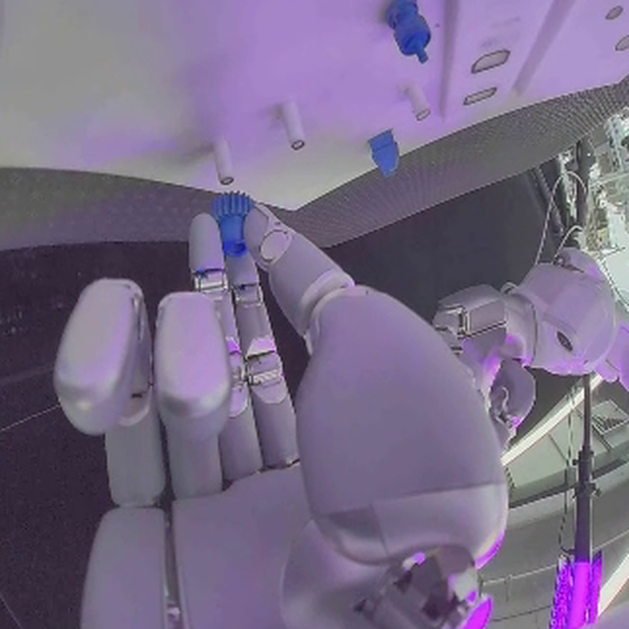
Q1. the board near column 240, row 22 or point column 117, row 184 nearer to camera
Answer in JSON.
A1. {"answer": "board near column 240, row 22"}

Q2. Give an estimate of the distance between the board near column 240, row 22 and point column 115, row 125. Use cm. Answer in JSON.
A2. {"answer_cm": 6.3}

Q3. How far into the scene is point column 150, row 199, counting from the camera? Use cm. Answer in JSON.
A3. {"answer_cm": 15.6}

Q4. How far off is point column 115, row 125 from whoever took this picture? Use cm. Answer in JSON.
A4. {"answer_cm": 8.1}

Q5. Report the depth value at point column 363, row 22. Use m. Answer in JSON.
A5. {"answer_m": 0.081}

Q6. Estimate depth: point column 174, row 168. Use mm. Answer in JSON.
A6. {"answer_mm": 131}

